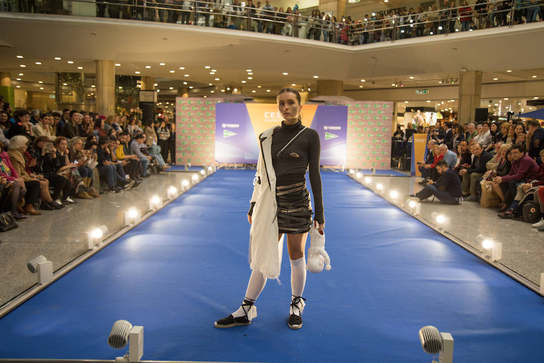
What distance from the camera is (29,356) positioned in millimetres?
2537

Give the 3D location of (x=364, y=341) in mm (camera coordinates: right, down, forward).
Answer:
(576, 992, 2838)

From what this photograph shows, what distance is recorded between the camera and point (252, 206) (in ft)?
9.84

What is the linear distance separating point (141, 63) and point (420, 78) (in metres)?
13.1

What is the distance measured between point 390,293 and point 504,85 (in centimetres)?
2209

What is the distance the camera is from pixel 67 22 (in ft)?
45.9

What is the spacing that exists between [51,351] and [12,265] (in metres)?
1.90

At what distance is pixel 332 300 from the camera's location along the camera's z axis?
11.6 feet

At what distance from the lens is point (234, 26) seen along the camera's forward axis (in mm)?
15711

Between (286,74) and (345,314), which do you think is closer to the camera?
(345,314)

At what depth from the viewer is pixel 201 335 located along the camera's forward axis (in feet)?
9.37

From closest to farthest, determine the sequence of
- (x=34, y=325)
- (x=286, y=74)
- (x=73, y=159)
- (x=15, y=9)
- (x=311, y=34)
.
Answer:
(x=34, y=325), (x=73, y=159), (x=15, y=9), (x=311, y=34), (x=286, y=74)

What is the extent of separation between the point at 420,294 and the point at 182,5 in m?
13.8

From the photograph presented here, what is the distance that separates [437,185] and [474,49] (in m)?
9.35

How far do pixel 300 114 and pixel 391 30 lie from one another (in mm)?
15490

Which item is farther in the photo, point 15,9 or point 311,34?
point 311,34

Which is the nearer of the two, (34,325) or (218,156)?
(34,325)

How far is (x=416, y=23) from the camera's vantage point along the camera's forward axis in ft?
53.5

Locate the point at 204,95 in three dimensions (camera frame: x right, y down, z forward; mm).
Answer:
(-4784, -6060, 32188)

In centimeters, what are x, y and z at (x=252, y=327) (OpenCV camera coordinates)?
(-13, 95, 298)

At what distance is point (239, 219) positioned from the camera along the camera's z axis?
6.61m

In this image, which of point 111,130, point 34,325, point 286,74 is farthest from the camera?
point 286,74

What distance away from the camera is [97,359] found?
2473mm
